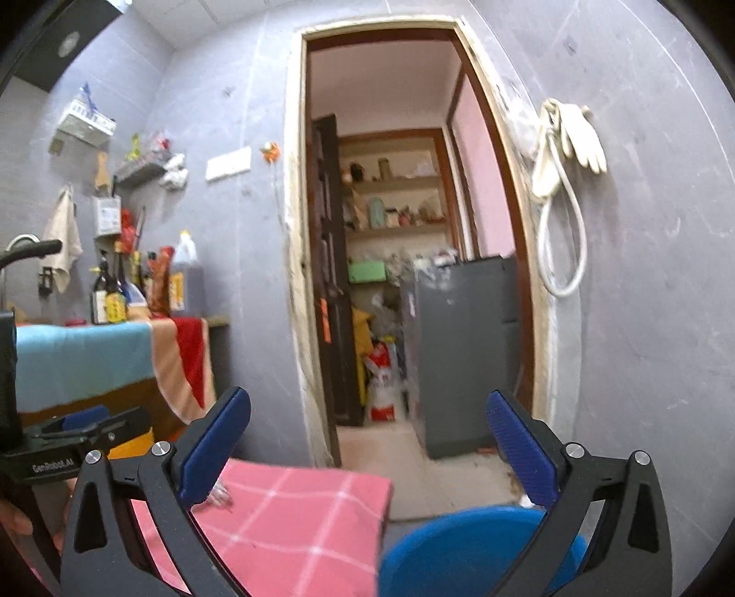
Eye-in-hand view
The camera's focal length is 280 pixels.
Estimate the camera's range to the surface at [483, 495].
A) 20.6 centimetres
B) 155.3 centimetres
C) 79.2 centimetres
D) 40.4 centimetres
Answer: C
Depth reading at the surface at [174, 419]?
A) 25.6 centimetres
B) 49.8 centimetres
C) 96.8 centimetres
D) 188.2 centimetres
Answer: B
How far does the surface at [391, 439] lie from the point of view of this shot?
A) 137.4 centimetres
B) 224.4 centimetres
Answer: A
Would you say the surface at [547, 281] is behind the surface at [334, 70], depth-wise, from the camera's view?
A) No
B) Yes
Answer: A
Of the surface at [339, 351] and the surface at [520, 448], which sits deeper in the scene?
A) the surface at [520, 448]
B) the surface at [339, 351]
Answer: B
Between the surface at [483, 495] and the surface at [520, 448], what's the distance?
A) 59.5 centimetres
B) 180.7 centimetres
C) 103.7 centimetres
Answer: C
